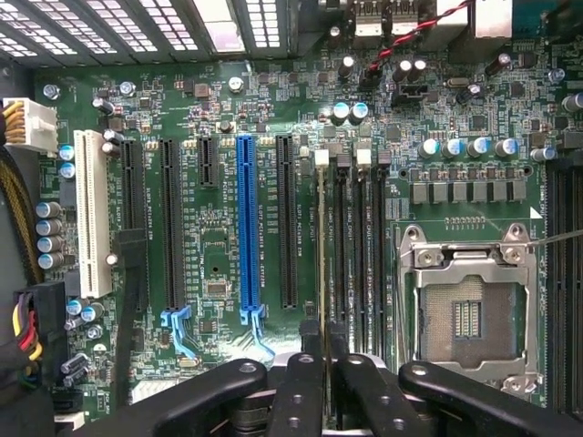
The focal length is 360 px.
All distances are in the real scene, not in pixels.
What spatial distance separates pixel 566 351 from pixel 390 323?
0.322ft

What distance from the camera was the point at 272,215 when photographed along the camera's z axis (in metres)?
0.194

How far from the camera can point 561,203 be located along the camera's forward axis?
0.189 metres

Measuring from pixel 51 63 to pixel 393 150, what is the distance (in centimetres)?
18.8

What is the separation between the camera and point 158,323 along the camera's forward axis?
0.197 metres

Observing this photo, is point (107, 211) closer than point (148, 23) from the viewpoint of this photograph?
No

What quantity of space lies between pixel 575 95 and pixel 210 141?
0.629 ft

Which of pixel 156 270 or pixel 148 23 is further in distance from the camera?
pixel 156 270

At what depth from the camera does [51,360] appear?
0.182 m

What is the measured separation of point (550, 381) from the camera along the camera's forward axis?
194 millimetres

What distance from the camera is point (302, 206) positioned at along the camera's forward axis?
194mm

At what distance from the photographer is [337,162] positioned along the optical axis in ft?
0.572

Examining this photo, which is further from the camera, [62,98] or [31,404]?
[62,98]

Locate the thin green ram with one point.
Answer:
[321,263]

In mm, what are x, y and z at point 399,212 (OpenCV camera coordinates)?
(59, -6, 193)

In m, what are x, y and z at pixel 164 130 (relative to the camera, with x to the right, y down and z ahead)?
(-0.068, -0.050, 0.194)

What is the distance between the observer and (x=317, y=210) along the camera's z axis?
192mm

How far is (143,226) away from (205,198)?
36 mm

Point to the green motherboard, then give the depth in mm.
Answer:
(219,273), 196 mm
